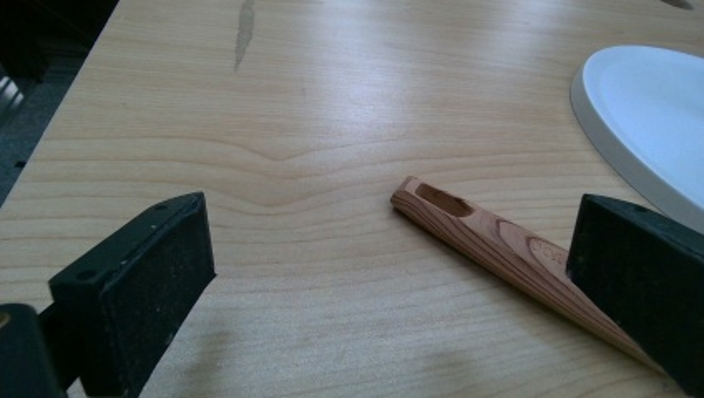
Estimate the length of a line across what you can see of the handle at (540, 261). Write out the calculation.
Physical size ~ 2.0 cm
Edges: (523, 291), (551, 244)
Size in pixels = sqrt((551 - 523)**2 + (291 - 244)**2) = 55 px
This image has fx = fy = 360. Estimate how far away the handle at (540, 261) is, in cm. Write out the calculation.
Depth = focal length * physical size / size in pixels = 360 * 2.0 / 55 = 13.1 cm
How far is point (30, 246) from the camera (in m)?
0.12
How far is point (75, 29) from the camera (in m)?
1.16
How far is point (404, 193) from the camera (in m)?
0.15
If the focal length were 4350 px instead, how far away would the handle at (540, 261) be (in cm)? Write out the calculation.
Depth = focal length * physical size / size in pixels = 4350 * 2.0 / 55 = 158.2 cm
